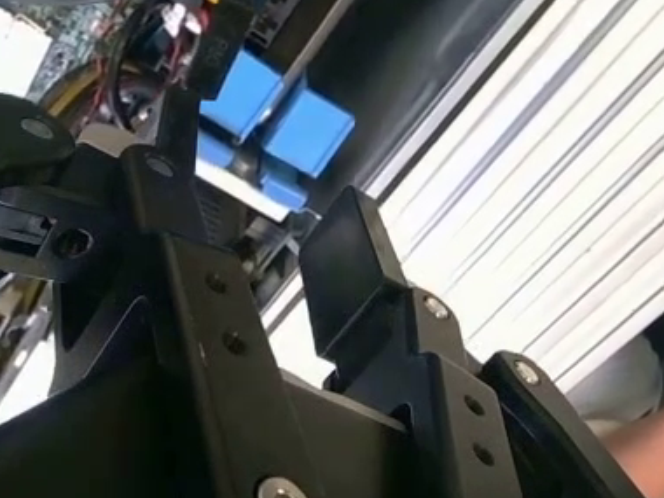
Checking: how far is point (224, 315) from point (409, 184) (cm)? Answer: Best guess: 35.2 cm.
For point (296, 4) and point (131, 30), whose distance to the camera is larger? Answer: point (131, 30)
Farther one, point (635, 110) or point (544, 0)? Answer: Point (635, 110).
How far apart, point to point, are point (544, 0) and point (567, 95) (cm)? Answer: ~20.7 cm
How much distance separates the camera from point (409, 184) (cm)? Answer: Roughly 43.0 cm from the viewpoint.
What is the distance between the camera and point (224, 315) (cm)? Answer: Point (224, 315) sits about 8.6 cm away.
